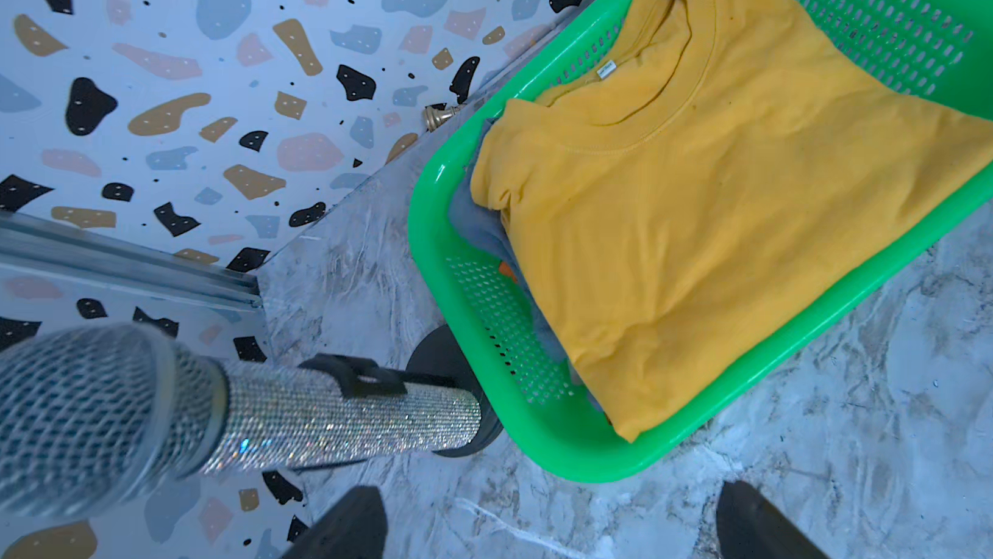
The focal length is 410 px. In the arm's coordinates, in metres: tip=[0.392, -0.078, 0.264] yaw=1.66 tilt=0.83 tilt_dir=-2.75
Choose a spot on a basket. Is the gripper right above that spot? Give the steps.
Basket: pixel (583, 459)
Going straight down, the gripper lands at: (636, 448)
Gap right in the picture ≈ -0.032 m
Gap up in the picture ≈ -0.006 m
Picture right, in the arm's axes = (cos(yaw), sin(yaw)) = (cos(1.66), sin(1.66)) = (-0.089, 0.996)
Picture up, in the arm's axes = (-sin(yaw), cos(yaw)) = (-0.996, -0.089)
Move = gap right * picture right + gap up * picture up = -0.032 * (-0.089, 0.996) + (-0.006) * (-0.996, -0.089) = (0.009, -0.031) m
Goal = tip + move = (0.392, -0.078) + (0.009, -0.031) = (0.401, -0.109) m
Distance to move = sqrt(0.009^2 + (-0.031)^2) = 0.032 m
Lined up (within 0.02 m)? 0.032 >= 0.02, so no
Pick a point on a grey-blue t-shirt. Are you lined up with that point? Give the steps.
Grey-blue t-shirt: pixel (472, 222)
Going straight down, the gripper lands at: (636, 448)
Gap right in the picture ≈ -0.112 m
Gap up in the picture ≈ 0.146 m
Picture right, in the arm's axes = (cos(yaw), sin(yaw)) = (cos(1.66), sin(1.66)) = (-0.089, 0.996)
Picture up, in the arm's axes = (-sin(yaw), cos(yaw)) = (-0.996, -0.089)
Move = gap right * picture right + gap up * picture up = -0.112 * (-0.089, 0.996) + 0.146 * (-0.996, -0.089) = (-0.135, -0.125) m
Goal = tip + move = (0.392, -0.078) + (-0.135, -0.125) = (0.257, -0.203) m
Distance to move = sqrt((-0.135)^2 + (-0.125)^2) = 0.184 m
Lined up (within 0.02 m)? 0.184 >= 0.02, so no
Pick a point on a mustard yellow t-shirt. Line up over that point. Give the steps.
Mustard yellow t-shirt: pixel (704, 222)
Going straight down, the gripper lands at: (636, 448)
Gap right in the picture ≈ 0.050 m
Gap up in the picture ≈ 0.125 m
Picture right, in the arm's axes = (cos(yaw), sin(yaw)) = (cos(1.66), sin(1.66)) = (-0.089, 0.996)
Picture up, in the arm's axes = (-sin(yaw), cos(yaw)) = (-0.996, -0.089)
Move = gap right * picture right + gap up * picture up = 0.050 * (-0.089, 0.996) + 0.125 * (-0.996, -0.089) = (-0.129, 0.039) m
Goal = tip + move = (0.392, -0.078) + (-0.129, 0.039) = (0.263, -0.039) m
Distance to move = sqrt((-0.129)^2 + 0.039^2) = 0.135 m
Lined up to begin with (within 0.02 m)? 0.135 >= 0.02, so no
